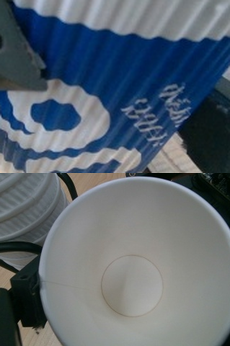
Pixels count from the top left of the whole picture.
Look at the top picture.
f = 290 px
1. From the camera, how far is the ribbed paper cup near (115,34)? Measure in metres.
Roughly 0.049 m from the viewpoint.
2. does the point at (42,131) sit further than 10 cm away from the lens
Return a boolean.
False
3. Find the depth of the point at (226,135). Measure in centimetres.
Somewhere near 7.7 cm.
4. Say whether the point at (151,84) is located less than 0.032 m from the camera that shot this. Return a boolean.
False
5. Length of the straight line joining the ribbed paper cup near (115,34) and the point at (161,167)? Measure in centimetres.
Around 13.4 cm, point to point.
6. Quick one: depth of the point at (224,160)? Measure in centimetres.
7.9 cm from the camera.
